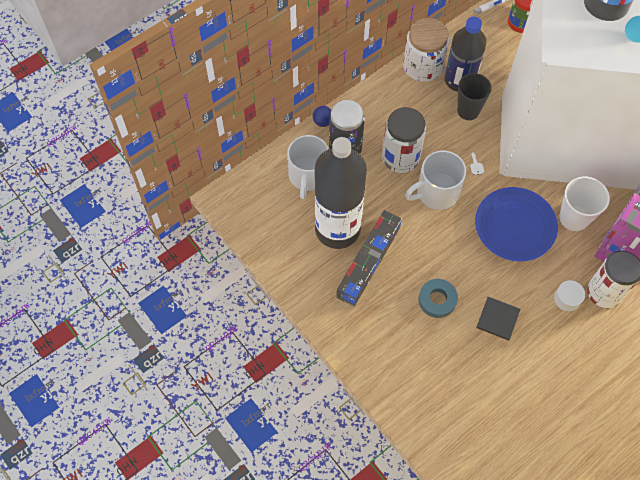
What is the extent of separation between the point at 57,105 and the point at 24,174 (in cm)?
23.8

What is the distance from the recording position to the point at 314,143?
1.755 meters

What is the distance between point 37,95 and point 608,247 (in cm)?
173.9

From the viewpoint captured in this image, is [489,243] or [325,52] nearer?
[489,243]

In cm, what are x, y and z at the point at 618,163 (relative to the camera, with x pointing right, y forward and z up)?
(55.9, 169.8, 14.3)

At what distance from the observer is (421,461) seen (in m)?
1.557

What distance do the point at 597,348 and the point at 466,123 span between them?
20.41 inches

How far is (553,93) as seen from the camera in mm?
1521

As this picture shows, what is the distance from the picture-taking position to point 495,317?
1.657m

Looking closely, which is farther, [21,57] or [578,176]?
[21,57]

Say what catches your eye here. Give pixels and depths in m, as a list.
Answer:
- jar (403, 139): 1.677 m
- mug (440, 175): 1.785 m

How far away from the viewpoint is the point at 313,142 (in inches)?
68.99

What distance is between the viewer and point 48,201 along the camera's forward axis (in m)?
2.513

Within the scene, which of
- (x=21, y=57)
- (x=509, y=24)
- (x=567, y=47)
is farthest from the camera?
(x=21, y=57)

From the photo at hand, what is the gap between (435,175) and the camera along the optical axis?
5.857 feet

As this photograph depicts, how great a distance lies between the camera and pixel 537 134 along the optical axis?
164.0cm

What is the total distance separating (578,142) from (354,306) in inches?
19.90

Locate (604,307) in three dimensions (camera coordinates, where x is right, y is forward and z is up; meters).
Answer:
(0.523, 1.668, -0.124)
